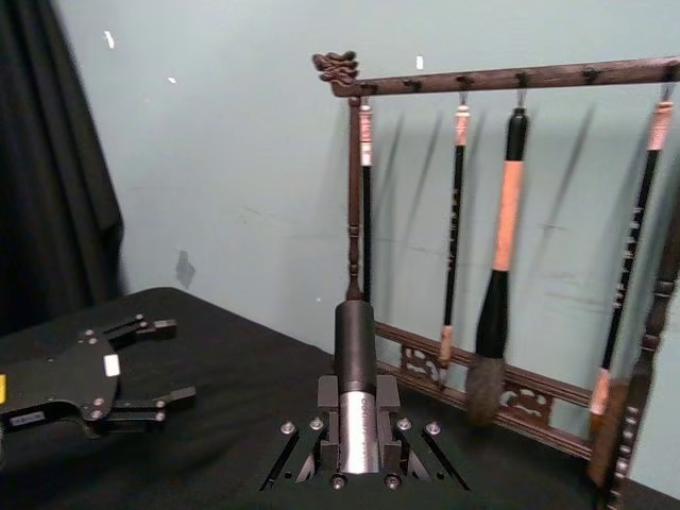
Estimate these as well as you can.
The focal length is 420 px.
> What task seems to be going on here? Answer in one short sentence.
A robot seems to be handling an item next to a rack of hanging brushes.
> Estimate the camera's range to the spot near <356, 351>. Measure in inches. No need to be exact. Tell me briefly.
The camera is 7 in from the spot near <356, 351>.
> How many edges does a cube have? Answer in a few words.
Twelve edges
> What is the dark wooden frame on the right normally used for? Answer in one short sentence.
It is normally used for hanging up brushes to store or dry them.
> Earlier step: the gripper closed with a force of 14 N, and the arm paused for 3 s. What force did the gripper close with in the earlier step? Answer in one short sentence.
The gripper closed with a force of 14 N.
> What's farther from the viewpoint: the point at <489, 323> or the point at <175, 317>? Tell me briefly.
Farther: the point at <175, 317>
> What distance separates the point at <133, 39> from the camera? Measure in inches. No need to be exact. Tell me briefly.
Around 27 in.
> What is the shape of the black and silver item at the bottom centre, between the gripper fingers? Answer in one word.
Cylinder
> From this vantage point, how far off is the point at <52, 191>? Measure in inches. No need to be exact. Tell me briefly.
About 33 in.
